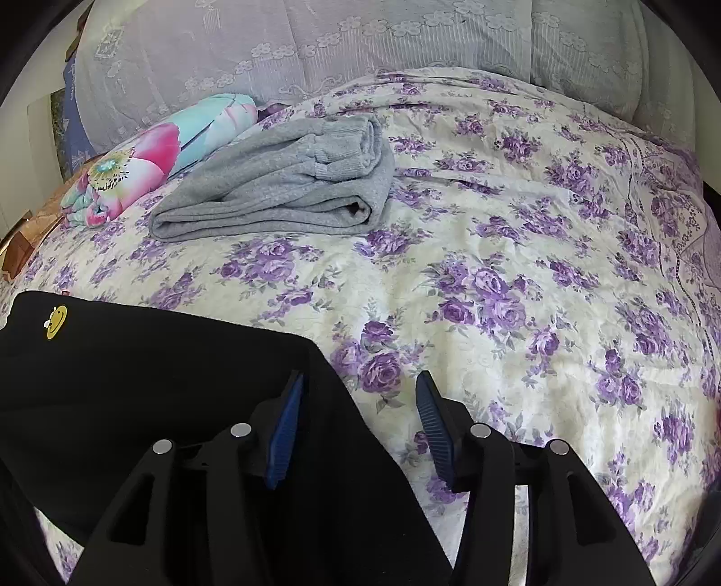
### Is the spot at pixel column 317, row 382 further back in the scene than the spot at pixel column 495, row 185? Return a boolean.
false

### Depth to the spot at pixel column 362, row 120, please. Report lengths in inches. No need to be exact. Digits only.
10

### distance from the spot at pixel column 423, row 187 to the spot at pixel column 444, row 391? Report lengths in inches. No need to be exact. Digits only.
9

### Estimate the real-world distance between the spot at pixel column 317, row 382 and the spot at pixel column 495, row 185. Report lengths in inches. No need to be exact. Digits only.
11

### Could you work out the distance between the spot at pixel column 397, row 506 and the spot at pixel column 426, row 291? Report lengths in inches. No need to be exact. Digits only.
5

